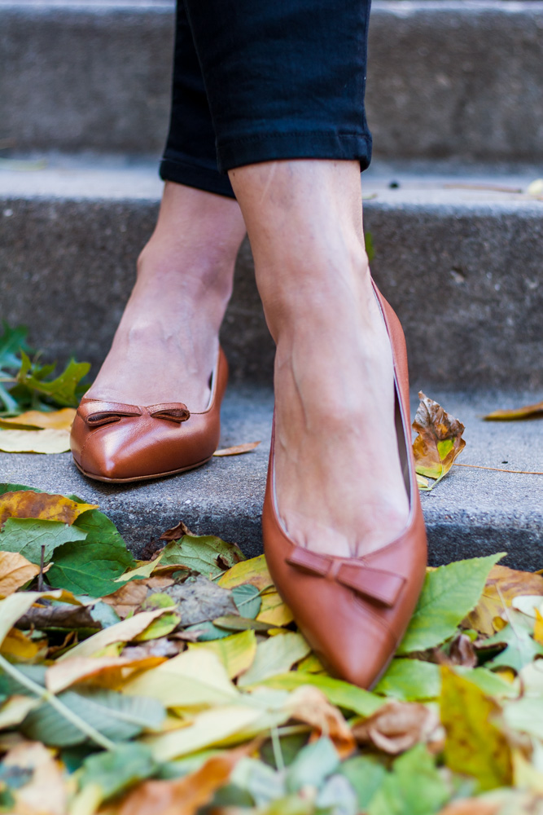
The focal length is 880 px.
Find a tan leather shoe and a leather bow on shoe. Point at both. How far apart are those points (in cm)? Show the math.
Tan leather shoe: pixel (356, 585), depth ≈ 45.5 cm
Leather bow on shoe: pixel (350, 574), depth ≈ 46.0 cm
Gap across the image ≈ 0.5 cm
Depth gap = 46.0 − 45.5 = 0.5 cm
Total distance = √(gap across the image² + depth gap²) = √(0.5² + 0.5²) = 0.7 cm
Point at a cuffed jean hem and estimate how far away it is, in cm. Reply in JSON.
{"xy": [295, 148], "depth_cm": 51.2}
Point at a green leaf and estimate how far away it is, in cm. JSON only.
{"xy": [97, 714], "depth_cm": 41.3}
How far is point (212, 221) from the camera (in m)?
0.71
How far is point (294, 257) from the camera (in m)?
0.53
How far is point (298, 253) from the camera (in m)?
0.53
